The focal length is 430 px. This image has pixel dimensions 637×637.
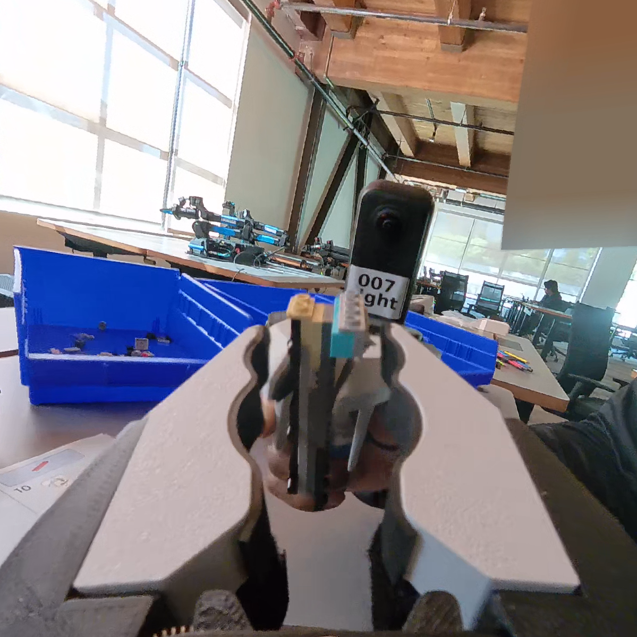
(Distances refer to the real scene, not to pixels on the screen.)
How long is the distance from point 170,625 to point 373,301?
240 millimetres

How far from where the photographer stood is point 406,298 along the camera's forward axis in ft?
0.917

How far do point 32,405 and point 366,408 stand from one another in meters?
0.360

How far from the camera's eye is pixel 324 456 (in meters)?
0.144

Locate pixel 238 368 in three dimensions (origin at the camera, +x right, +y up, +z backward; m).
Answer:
(-0.020, -0.014, -0.110)

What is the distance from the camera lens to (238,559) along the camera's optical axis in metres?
0.065

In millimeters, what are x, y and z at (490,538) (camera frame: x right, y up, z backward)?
(28, -36, -64)

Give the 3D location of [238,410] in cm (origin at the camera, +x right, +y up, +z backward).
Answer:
(-1.8, -2.1, -9.5)

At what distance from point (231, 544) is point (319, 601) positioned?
0.210 m

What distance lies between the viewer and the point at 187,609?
0.060 metres

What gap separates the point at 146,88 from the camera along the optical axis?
360.4 cm

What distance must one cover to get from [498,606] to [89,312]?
0.678 metres

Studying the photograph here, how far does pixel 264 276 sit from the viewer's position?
2.091 meters

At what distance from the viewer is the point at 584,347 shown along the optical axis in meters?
2.515

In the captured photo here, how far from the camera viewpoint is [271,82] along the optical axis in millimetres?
5058

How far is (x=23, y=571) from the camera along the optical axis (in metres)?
0.061

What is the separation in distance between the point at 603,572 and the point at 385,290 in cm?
22.9
